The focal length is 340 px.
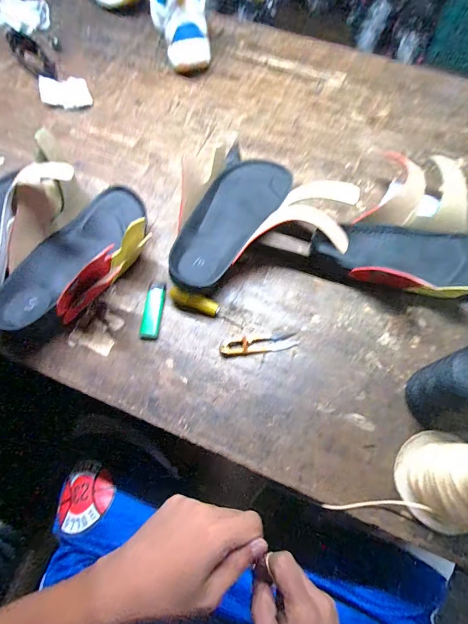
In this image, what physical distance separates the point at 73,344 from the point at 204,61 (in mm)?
613

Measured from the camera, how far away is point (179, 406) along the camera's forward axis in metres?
0.416

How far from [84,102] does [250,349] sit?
56.5 cm

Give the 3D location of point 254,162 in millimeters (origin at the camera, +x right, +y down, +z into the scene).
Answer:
(35, -256, 575)

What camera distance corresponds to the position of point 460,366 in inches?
13.40

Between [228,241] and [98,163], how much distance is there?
28.5 centimetres

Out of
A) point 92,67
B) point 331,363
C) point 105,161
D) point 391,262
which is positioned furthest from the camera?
point 92,67

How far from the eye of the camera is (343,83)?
0.680 m

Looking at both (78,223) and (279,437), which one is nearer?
(279,437)

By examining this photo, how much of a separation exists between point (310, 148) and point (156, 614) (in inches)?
25.97

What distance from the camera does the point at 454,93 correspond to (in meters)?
0.688

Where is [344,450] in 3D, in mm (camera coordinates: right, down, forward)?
(131, 165, 400)

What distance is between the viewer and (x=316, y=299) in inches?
19.07

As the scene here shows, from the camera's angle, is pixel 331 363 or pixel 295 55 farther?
pixel 295 55

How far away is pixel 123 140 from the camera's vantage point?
1.967 ft

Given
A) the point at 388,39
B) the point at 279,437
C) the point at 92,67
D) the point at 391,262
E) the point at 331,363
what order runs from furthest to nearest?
the point at 388,39
the point at 92,67
the point at 391,262
the point at 331,363
the point at 279,437

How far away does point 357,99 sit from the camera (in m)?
0.663

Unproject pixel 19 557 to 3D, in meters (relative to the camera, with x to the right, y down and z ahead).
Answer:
(-0.438, 0.500, 0.685)

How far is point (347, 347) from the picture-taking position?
1.489 ft

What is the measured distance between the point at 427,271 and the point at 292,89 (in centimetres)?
45.0

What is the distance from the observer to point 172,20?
1.959ft

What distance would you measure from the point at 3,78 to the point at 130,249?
50.3 cm

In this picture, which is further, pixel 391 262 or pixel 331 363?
pixel 391 262
